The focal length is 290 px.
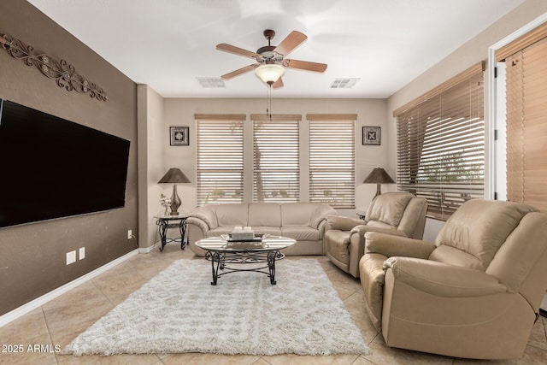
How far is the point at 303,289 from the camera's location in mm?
2977

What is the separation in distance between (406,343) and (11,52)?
12.2 ft

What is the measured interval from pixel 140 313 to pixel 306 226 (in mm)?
2875

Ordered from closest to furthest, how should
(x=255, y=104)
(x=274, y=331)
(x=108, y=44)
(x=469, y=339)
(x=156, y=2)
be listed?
(x=469, y=339) → (x=274, y=331) → (x=156, y=2) → (x=108, y=44) → (x=255, y=104)

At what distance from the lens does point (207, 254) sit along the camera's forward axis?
334 cm

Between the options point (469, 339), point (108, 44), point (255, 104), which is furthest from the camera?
point (255, 104)

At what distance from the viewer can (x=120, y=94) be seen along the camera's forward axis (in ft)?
13.7

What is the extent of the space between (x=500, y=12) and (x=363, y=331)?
3149 millimetres

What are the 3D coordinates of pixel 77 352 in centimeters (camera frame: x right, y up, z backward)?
(-128, -111, -188)

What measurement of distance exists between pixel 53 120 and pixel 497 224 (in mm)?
3635

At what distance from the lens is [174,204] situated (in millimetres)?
4922

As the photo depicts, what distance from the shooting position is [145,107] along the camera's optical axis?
4.70 metres

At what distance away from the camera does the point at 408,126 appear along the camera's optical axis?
4.72 m

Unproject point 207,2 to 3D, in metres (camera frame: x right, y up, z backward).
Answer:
(-0.59, 1.59, -2.56)

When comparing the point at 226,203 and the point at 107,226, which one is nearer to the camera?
the point at 107,226

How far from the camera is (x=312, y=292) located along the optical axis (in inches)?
113

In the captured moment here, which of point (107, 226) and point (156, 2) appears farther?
point (107, 226)

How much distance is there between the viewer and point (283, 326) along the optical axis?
220cm

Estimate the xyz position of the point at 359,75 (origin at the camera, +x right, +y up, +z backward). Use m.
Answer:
(1.29, 1.60, -4.33)

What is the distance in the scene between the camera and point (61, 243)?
9.80 feet

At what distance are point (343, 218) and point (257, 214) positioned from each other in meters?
1.50

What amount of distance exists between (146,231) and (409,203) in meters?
3.93

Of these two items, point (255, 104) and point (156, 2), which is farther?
point (255, 104)
